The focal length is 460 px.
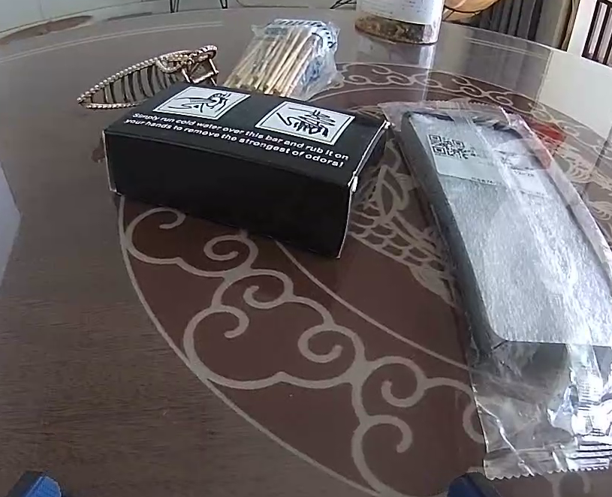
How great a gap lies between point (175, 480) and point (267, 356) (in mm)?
46

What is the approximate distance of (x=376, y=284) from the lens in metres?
0.160

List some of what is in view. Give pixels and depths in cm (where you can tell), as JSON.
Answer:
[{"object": "black printed box", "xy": [246, 163], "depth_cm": 15.2}, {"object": "round dark table", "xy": [186, 426], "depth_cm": 11.4}, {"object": "gold hair clip", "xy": [149, 76], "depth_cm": 24.7}, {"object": "clear bag", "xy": [517, 245]}]

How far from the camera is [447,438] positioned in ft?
0.390

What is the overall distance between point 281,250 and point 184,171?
0.045 m

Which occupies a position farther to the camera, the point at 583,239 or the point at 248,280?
the point at 583,239

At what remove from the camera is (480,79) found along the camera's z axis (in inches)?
13.86

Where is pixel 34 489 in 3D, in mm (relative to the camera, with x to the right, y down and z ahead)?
(-61, 52, 80)

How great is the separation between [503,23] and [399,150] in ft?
8.715

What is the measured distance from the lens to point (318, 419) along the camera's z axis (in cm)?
12.0

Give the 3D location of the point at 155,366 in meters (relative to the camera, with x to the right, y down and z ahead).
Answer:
(-0.044, 0.034, 0.127)

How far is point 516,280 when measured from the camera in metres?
0.155

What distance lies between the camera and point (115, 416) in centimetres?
11.3

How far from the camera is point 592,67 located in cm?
51.5

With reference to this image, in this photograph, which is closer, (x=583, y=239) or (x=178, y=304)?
(x=178, y=304)

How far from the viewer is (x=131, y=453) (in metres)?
0.106

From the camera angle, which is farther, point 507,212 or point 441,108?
point 441,108

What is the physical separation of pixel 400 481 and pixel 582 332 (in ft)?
0.286
